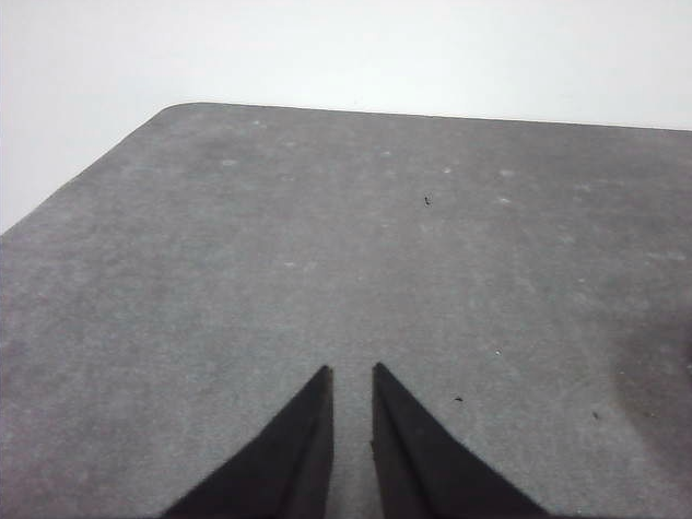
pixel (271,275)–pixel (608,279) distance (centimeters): 25.7
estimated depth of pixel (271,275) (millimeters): 368
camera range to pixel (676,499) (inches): 8.9
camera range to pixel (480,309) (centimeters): 34.3
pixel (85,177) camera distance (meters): 0.503
